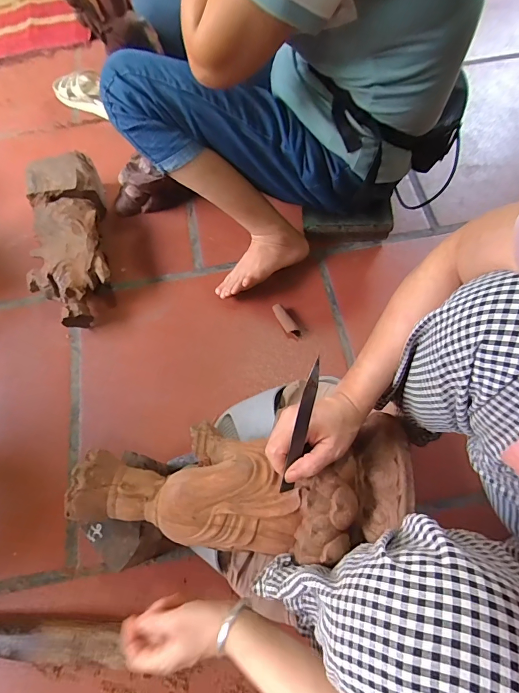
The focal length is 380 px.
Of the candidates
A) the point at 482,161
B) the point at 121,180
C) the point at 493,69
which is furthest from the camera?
the point at 493,69

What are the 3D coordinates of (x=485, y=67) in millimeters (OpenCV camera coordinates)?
(677, -837, 1154)

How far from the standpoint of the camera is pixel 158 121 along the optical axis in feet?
1.858

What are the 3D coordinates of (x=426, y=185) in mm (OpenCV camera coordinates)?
(387, -373, 891)

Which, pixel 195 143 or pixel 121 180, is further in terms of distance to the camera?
pixel 121 180

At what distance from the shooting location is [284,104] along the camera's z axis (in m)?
0.604

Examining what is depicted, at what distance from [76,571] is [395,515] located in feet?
1.648

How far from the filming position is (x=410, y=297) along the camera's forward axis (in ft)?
1.369

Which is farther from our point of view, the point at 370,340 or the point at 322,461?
the point at 370,340

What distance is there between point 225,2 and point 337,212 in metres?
0.398

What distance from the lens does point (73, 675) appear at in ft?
1.806

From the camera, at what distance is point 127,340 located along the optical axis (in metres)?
0.720

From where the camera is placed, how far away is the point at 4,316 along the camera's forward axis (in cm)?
76.7

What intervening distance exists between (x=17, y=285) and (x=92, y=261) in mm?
198

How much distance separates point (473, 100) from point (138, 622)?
1.382 m

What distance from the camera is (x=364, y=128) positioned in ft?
1.946

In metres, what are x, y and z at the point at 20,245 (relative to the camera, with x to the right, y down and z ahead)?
(-0.518, -0.220, 0.834)

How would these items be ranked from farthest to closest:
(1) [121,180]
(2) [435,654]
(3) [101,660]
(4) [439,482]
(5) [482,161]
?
(5) [482,161]
(1) [121,180]
(4) [439,482]
(3) [101,660]
(2) [435,654]

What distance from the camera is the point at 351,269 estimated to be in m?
0.804

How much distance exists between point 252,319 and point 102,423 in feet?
1.100

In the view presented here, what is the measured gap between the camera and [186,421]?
2.294 ft

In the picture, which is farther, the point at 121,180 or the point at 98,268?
the point at 121,180

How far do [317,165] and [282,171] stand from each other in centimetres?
5.7
